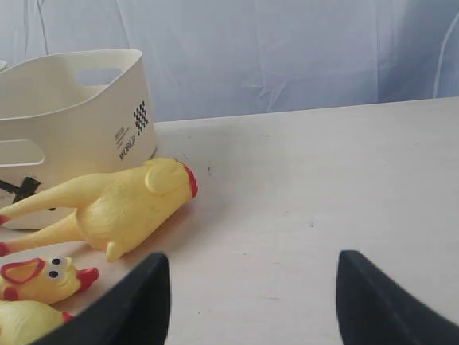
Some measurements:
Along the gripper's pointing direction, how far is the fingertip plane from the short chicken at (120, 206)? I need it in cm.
23.8 centimetres.
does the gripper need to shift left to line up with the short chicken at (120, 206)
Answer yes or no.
Yes.
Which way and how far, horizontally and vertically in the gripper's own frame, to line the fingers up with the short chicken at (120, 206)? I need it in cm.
Left by 12.3 centimetres / down by 8.7 centimetres.
